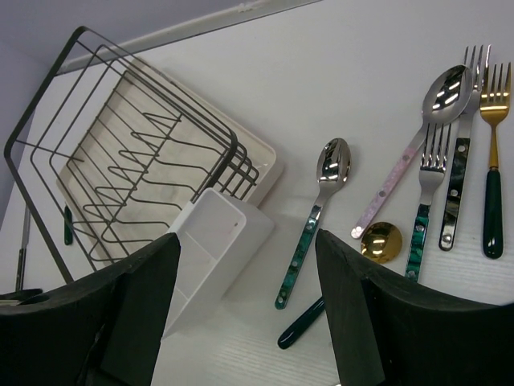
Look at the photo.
the fork located at (495, 100) separation from fingertips = 12 in.
